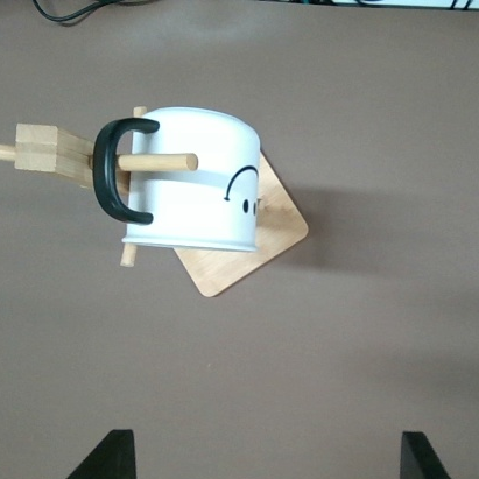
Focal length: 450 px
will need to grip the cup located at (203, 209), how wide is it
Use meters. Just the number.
0.105
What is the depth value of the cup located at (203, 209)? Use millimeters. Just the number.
284
